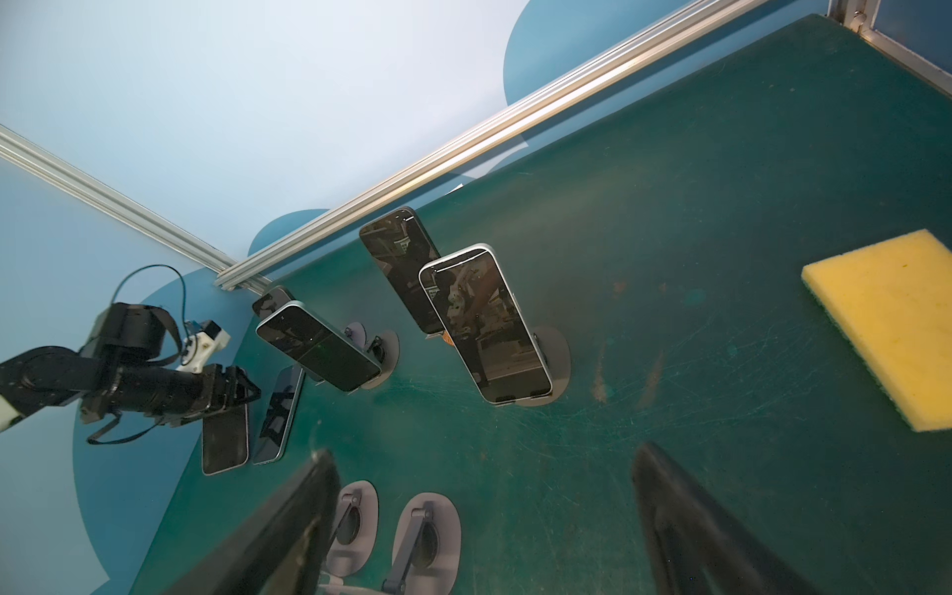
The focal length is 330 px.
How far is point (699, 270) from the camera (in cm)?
32.7
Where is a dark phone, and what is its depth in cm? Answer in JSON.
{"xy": [398, 242], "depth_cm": 35.3}
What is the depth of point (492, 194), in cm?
56.5
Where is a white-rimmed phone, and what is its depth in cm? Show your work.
Position in the image: (471, 296)
Edges: (450, 254), (520, 399)
Apparent span = √((520 - 450)² + (399 - 254)²) = 161 px
Real span ≈ 14.6 cm
Depth = focal length · real span / apparent span = 330 · 14.6 / 161 = 29.9 cm
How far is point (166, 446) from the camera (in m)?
0.632
